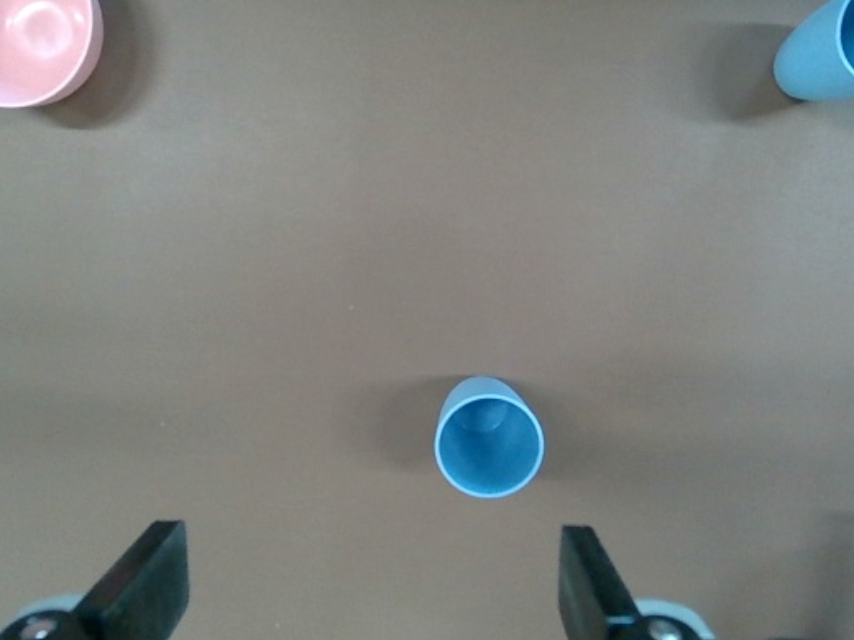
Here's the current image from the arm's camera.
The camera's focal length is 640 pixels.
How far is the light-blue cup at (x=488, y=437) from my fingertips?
roughly 15.6in
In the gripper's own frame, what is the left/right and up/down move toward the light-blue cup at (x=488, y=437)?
2.9in right, 3.8in down
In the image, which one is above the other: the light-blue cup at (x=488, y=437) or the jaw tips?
the light-blue cup at (x=488, y=437)
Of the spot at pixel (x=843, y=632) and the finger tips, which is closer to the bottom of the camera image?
the spot at pixel (x=843, y=632)
